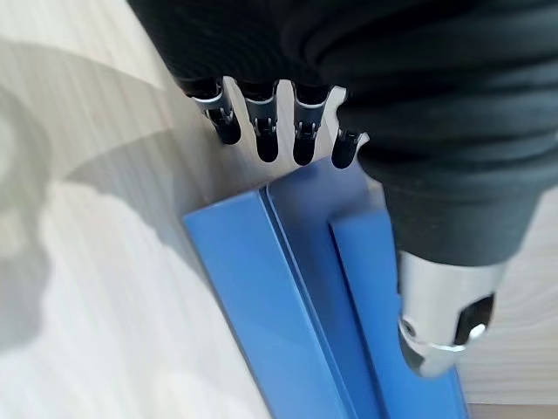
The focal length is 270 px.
- Let me know the depth of the point at 190,48.
1) 4.8 cm
2) 7.4 cm
3) 17.2 cm
4) 11.3 cm
- 2
- Could you work out the distance between the point at 494,393 and the point at 477,63?
1) 136.2 cm
2) 46.9 cm
3) 79.9 cm
- 2
- Can you tell how far the point at 477,63 is from the camera?
1) 4.3 cm
2) 2.7 cm
3) 1.7 cm
- 1
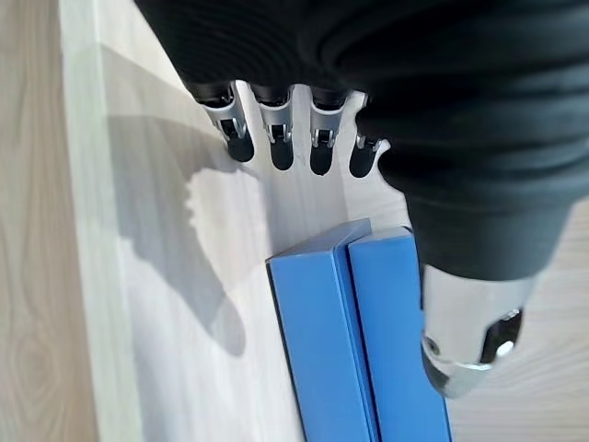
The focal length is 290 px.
- Let me know the depth of the point at 141,206.
1) 20.7 cm
2) 6.6 cm
3) 36.8 cm
4) 11.7 cm
- 4
- Could you work out the distance between the point at 160,22 and the point at 490,250?
1) 8.9 cm
2) 4.3 cm
- 1
- Can you tell how far the point at 213,199 is from the camera?
1) 15.3 cm
2) 2.5 cm
3) 8.4 cm
4) 4.6 cm
- 1
